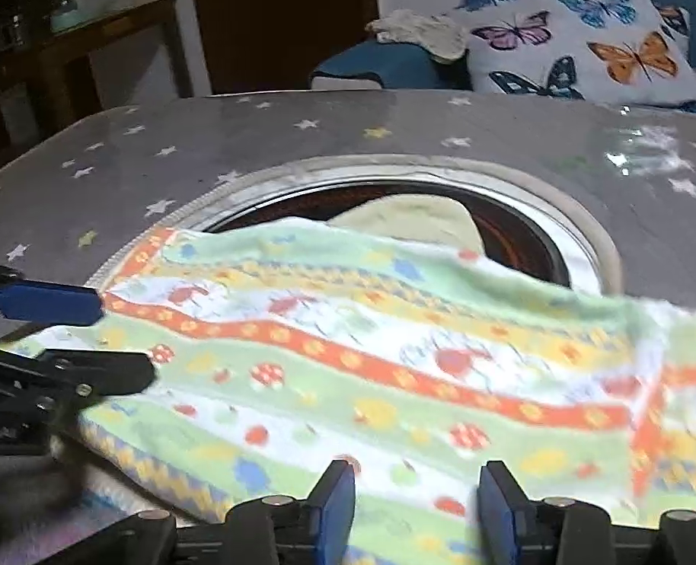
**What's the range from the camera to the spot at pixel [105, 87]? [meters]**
Maybe 2.718 m.

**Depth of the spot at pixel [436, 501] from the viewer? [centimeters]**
Approximately 15.8 cm.

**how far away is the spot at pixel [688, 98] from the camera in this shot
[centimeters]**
About 124.4 cm from the camera.

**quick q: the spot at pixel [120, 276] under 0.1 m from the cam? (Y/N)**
N

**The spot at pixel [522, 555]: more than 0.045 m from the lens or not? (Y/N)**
Y

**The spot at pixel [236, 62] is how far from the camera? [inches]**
Roughly 94.5 in.

